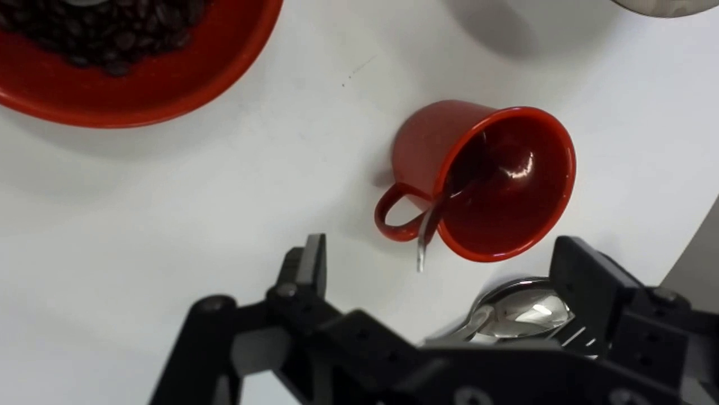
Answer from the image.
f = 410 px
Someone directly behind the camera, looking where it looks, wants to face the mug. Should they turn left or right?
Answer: right
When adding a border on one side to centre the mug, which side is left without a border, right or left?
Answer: left
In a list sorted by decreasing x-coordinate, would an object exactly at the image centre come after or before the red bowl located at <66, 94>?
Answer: before
